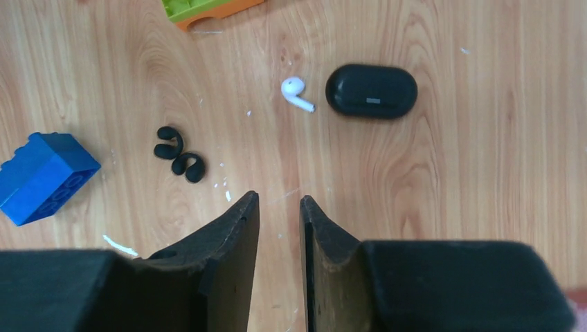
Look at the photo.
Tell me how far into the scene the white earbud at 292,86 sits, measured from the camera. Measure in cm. About 22.6 cm.
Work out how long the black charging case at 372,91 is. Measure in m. About 0.066 m.
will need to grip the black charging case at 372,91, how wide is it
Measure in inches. About 1.4 in.
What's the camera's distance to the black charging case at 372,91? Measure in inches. About 8.3 in.
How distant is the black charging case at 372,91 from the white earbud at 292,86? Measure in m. About 0.059 m.
